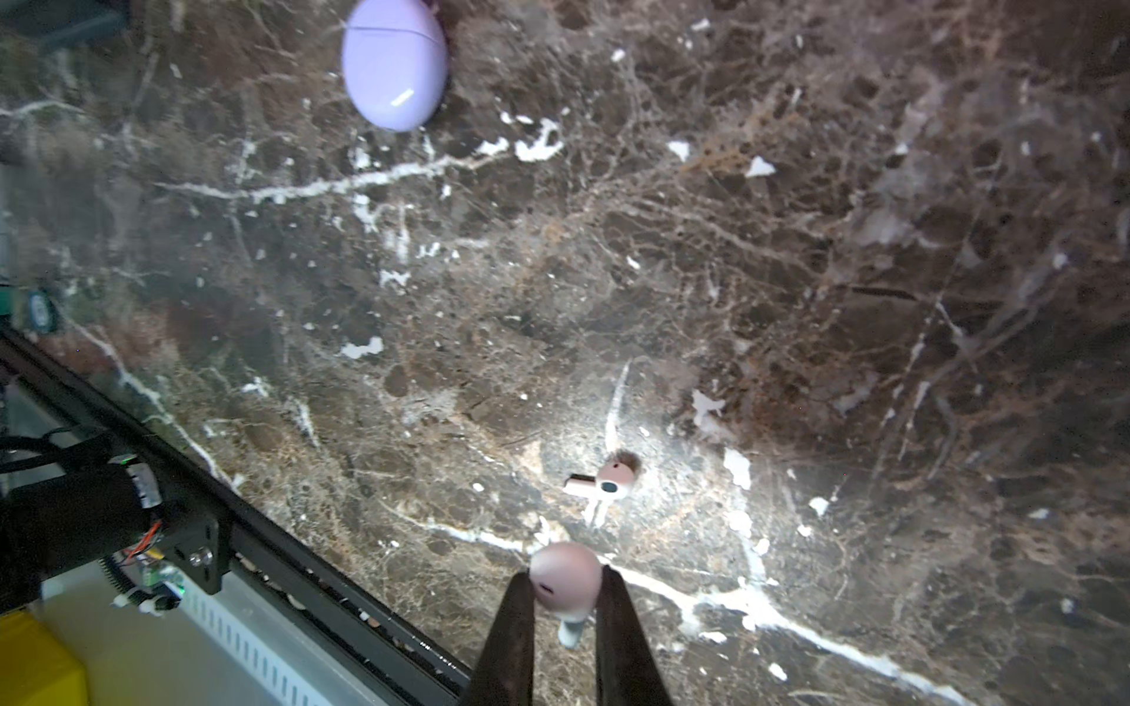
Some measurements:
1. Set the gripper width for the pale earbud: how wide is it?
1.4 cm
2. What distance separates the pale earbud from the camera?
8.4 cm, roughly.
